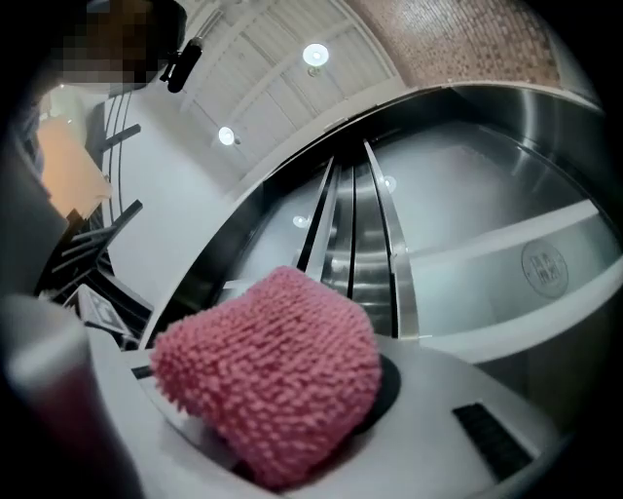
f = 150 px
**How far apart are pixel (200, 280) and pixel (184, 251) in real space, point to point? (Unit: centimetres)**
~327.9 centimetres

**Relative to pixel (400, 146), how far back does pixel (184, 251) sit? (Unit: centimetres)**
~229.0 centimetres

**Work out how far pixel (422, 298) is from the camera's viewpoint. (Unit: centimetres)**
~23.3 centimetres

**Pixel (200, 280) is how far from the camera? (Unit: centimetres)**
~77.7 centimetres

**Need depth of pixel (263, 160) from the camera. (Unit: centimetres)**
~377.6 centimetres

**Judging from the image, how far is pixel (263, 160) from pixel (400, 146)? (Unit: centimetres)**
~413.8 centimetres

